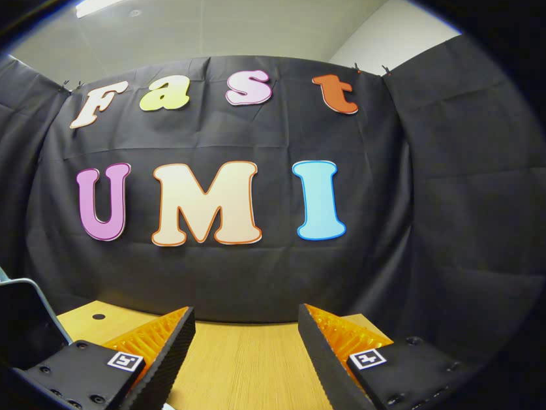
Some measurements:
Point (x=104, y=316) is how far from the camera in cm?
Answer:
47.6
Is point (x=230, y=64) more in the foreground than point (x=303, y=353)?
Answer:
no
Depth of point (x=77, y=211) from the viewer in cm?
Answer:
54.3
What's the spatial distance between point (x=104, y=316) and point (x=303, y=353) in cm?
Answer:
72.6
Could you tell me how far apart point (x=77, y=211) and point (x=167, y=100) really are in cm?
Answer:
63.5
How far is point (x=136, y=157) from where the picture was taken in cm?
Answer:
62.1
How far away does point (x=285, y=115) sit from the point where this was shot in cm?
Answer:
75.4
